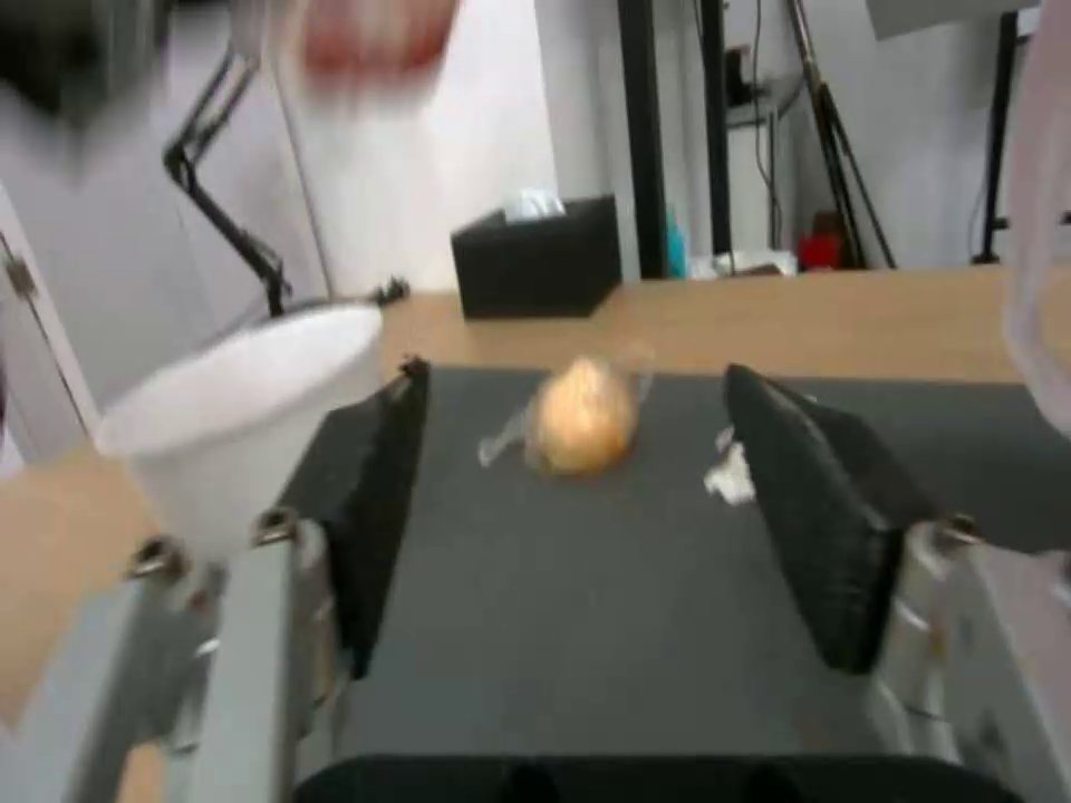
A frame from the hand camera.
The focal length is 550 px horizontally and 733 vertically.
Question: how long is the black tissue box
Answer: 22.4 centimetres

